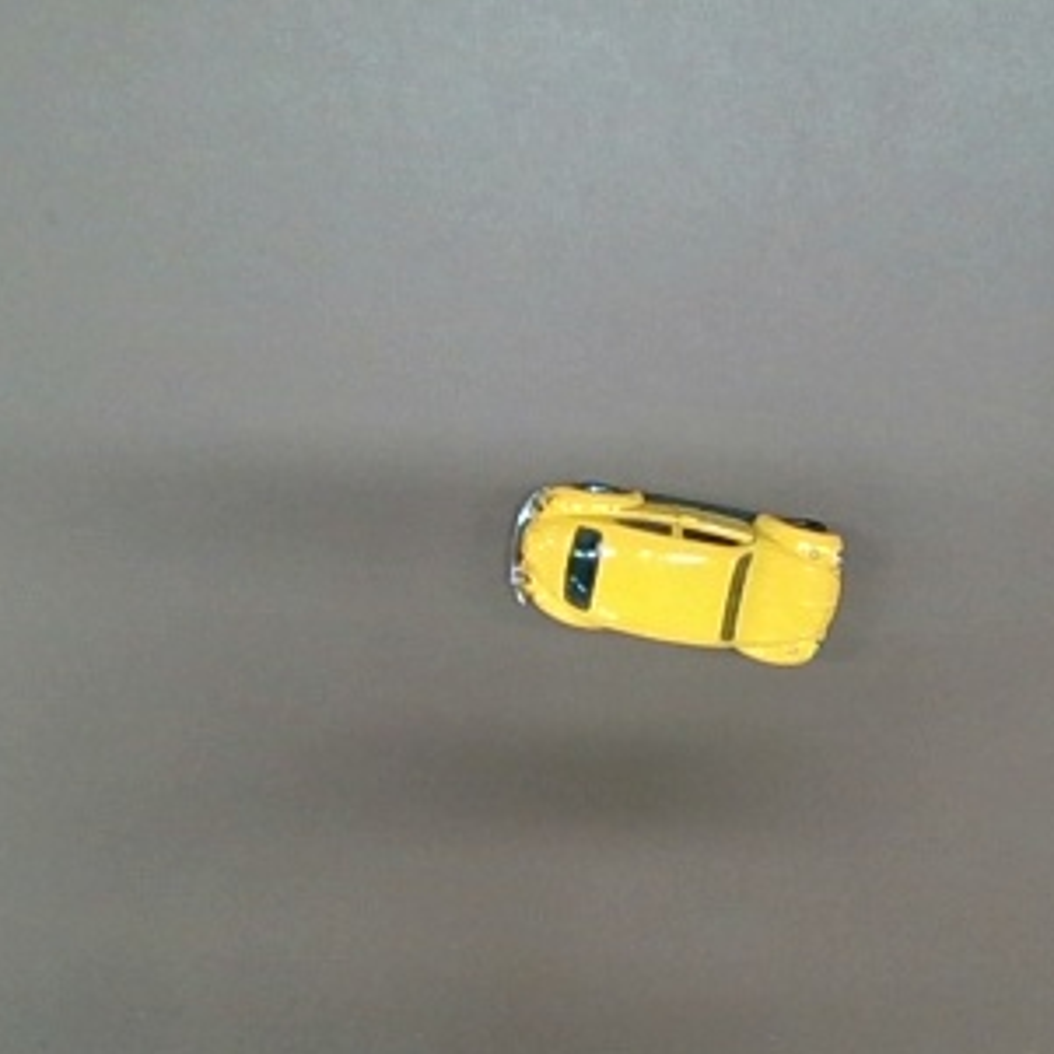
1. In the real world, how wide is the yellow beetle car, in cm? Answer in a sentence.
The width across the yellow beetle car works out to 4.6 cm.
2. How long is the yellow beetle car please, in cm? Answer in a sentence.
In the real world, the longest dimension of the yellow beetle car is about 10.9 cm.
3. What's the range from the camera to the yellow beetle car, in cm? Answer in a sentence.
The distance from the camera to the yellow beetle car is 43.0 cm.
